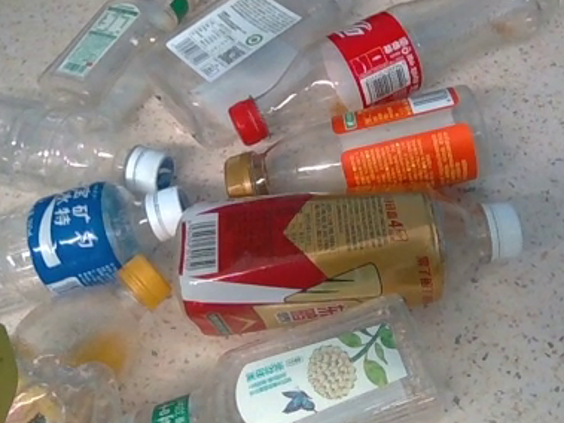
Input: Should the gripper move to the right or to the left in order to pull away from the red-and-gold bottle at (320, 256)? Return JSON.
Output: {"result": "left"}
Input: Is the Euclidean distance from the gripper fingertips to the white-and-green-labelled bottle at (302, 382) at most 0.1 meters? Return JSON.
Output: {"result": false}
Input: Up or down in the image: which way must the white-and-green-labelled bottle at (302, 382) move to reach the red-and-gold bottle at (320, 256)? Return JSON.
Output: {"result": "up"}
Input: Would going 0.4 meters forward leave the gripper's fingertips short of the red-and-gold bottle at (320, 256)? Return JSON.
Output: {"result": false}
